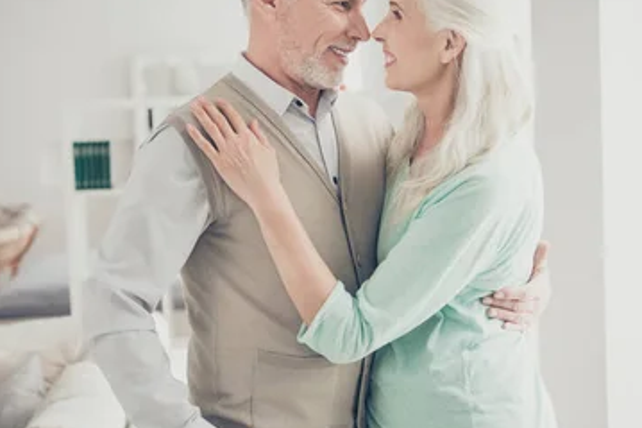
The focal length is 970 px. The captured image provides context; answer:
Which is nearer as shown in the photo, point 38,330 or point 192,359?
point 192,359

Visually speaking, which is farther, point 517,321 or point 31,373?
point 31,373

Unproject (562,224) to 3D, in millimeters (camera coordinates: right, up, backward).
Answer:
(527, -23, -2096)

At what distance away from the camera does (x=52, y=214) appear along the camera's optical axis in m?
6.42

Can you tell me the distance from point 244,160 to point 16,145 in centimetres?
551

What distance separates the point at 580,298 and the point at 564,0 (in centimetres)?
63

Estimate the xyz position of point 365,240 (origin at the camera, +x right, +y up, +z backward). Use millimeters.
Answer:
(66, -40, -1434)

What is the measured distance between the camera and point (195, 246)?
4.56 feet

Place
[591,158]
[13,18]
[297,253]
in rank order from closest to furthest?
[297,253] < [591,158] < [13,18]

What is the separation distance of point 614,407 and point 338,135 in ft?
2.63

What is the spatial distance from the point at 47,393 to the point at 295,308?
172cm

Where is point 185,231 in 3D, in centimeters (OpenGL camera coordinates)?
(-18, -2, -131)

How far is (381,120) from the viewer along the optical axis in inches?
62.9

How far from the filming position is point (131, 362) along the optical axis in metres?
1.30

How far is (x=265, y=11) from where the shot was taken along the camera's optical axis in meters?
1.44

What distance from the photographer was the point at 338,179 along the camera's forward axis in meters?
1.44

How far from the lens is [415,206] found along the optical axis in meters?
1.31

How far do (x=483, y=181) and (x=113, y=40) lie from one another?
5554 millimetres

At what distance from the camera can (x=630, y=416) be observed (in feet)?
5.96

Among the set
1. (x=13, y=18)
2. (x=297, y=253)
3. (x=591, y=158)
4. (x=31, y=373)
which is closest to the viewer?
(x=297, y=253)

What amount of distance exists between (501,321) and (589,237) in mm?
739

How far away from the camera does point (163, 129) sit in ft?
4.33

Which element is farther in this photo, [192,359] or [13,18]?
[13,18]
